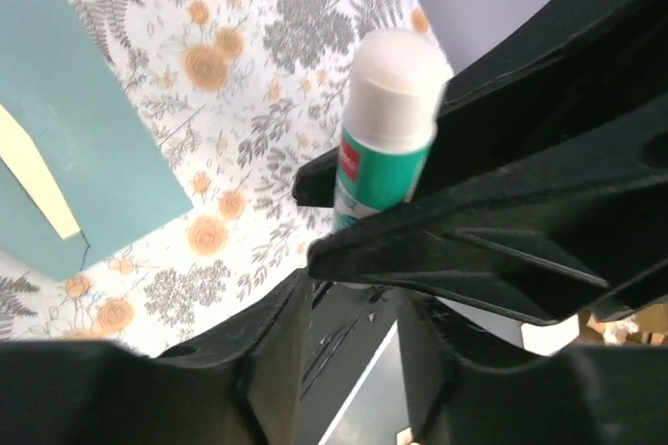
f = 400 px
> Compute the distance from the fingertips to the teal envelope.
about 0.342 meters
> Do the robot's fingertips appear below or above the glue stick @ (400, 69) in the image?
below
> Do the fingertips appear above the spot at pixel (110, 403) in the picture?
yes
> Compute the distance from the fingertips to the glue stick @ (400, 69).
about 0.093 meters
